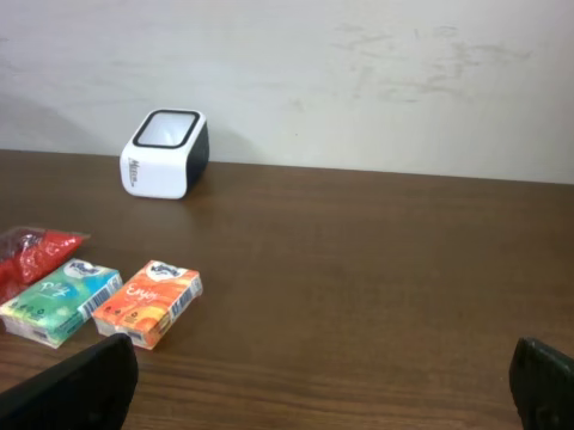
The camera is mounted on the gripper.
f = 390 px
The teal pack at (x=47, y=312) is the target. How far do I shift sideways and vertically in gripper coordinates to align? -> It's 0.215 m left and 0.123 m down.
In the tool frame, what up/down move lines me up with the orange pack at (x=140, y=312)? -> Move 0.121 m down.
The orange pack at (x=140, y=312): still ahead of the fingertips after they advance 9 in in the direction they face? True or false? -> False
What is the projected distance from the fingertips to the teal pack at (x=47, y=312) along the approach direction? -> 0.167 m along the approach axis.
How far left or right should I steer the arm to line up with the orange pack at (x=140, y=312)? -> 0.140 m left or so.
